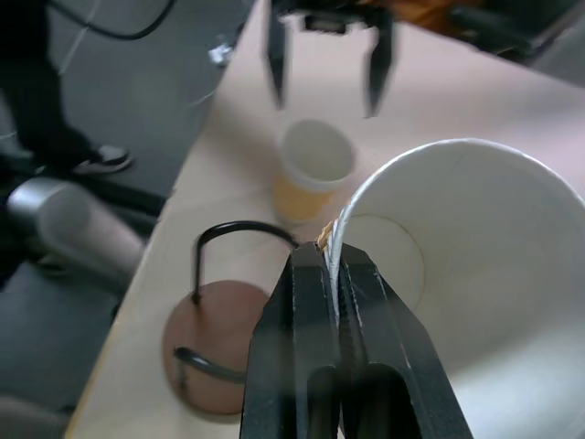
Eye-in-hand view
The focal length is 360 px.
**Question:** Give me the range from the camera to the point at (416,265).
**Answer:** 14.6 centimetres

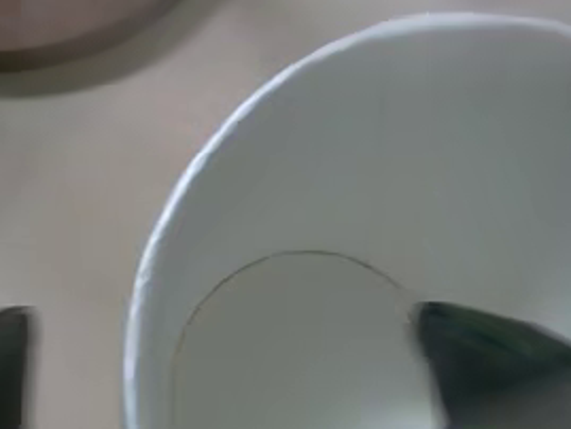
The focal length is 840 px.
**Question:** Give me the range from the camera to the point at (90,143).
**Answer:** 16.5 centimetres

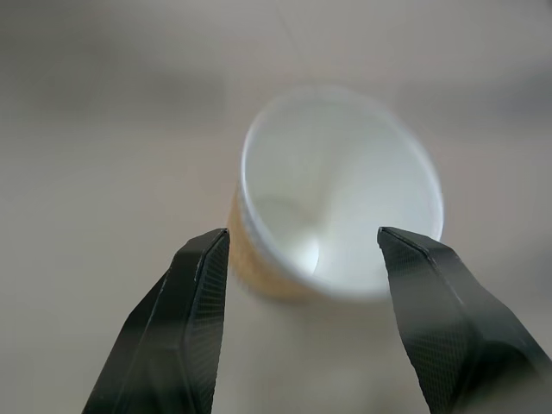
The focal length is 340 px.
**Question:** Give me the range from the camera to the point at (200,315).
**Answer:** 6.8 centimetres

